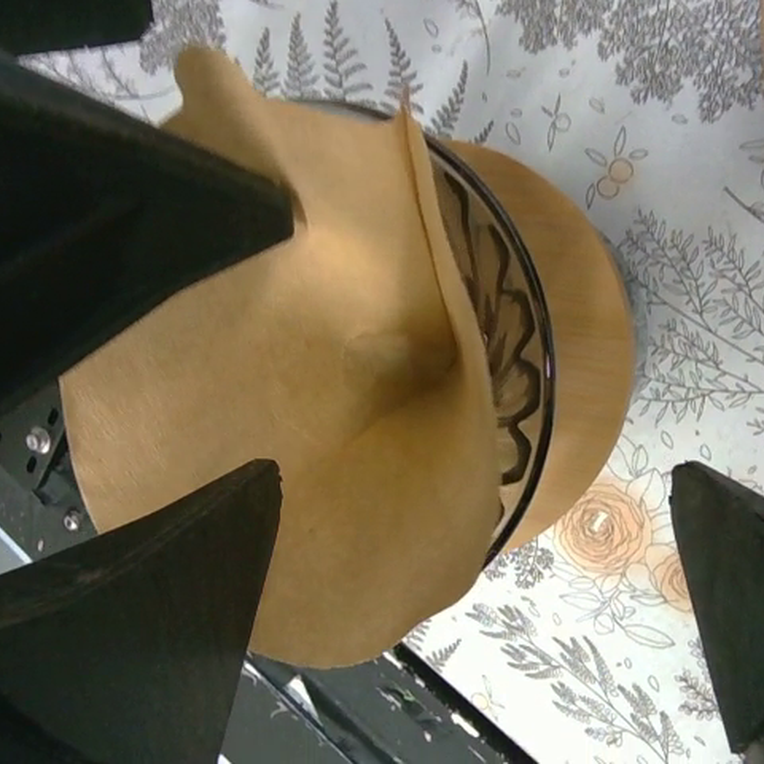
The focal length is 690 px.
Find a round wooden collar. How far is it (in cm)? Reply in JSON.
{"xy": [572, 258], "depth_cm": 17.5}
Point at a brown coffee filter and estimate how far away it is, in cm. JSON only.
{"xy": [304, 365], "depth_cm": 16.0}
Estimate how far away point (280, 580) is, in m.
0.14
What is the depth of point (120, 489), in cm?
15.8
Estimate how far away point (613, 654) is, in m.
0.29
